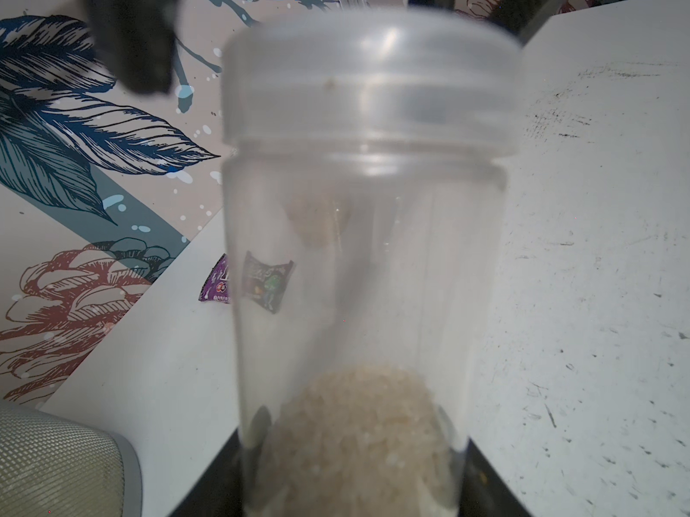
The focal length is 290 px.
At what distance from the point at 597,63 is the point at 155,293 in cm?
63.0

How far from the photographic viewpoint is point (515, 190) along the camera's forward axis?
0.894 ft

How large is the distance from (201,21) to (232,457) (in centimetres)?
59.3

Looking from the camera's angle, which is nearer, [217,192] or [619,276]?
[619,276]

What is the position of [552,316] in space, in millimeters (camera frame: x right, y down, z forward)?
(144, 38, 201)

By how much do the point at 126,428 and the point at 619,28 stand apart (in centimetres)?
70.0

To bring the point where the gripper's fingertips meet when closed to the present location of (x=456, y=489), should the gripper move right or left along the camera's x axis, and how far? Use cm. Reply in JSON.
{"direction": "right", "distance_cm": 2.5}

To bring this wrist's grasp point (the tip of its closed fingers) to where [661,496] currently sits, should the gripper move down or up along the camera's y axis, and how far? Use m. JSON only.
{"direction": "down", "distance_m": 0.059}

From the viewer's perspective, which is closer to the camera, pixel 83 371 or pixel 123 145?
pixel 83 371

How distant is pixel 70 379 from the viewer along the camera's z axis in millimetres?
401

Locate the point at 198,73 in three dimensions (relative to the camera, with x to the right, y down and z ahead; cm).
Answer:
(-24.1, -28.7, 47.5)

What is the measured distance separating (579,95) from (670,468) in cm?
31.9

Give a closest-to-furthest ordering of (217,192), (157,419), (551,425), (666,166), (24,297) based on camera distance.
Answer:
(551,425) → (666,166) → (157,419) → (24,297) → (217,192)

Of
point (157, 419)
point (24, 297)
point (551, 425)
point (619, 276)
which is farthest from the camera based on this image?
point (24, 297)

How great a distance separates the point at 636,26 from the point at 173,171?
65.2cm

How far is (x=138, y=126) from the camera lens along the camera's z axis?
436mm

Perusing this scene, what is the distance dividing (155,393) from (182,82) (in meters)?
0.431

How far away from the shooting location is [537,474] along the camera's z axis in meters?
0.162

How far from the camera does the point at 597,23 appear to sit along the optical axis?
36.2 centimetres

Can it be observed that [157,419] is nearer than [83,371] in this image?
Yes

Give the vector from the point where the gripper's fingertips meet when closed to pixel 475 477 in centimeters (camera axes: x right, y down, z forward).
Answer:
(2.9, -0.2, -3.0)

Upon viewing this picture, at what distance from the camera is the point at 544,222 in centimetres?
24.2

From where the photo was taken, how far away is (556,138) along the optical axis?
28.7 centimetres

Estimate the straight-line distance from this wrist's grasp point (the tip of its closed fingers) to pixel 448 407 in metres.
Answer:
0.126

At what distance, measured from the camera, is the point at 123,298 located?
469 millimetres

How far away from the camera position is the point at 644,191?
0.730 ft

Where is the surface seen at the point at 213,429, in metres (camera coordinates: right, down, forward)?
(-0.117, 0.142, 0.263)
